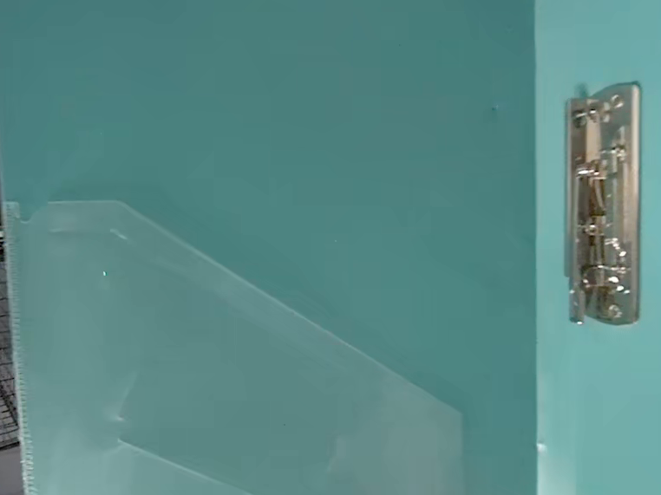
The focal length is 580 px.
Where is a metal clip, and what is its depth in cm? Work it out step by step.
Location: (602, 121)
Endpoints: (566, 204), (638, 204)
Span in the image = 638 - 566 = 72 px
Actual span ≈ 3.4 cm
Distance from the camera = focal length * actual span / span in the image = 580 * 3.4 / 72 = 27.4 cm
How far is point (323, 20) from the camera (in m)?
0.246
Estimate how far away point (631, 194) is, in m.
0.252
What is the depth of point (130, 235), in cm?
22.6
